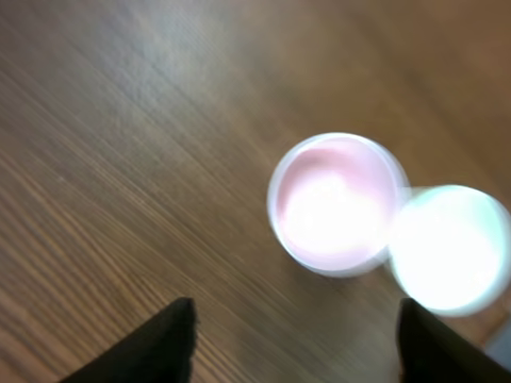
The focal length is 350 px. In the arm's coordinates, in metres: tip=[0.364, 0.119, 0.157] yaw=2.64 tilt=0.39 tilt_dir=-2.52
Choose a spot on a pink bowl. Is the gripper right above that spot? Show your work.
Pink bowl: at (346, 230)
Spot straight below the gripper: (259, 212)
Offset right in the image ≈ 0.045 m
Offset up in the image ≈ 0.001 m
Image right, in the arm's axes = (cos(yaw), sin(yaw)) = (cos(2.64), sin(2.64)) = (-0.877, 0.481)
Image up, in the arm's axes = (-sin(yaw), cos(yaw)) = (-0.481, -0.877)
Move = offset right * image right + offset up * image up = 0.045 * (-0.877, 0.481) + 0.001 * (-0.481, -0.877) = (-0.040, 0.021) m
Target = tip + move = (0.364, 0.119) + (-0.040, 0.021) = (0.324, 0.140) m
Length of the move = sqrt((-0.040)^2 + 0.021^2) = 0.045 m
Lined up (within 0.02 m)? 0.045 >= 0.02, so no
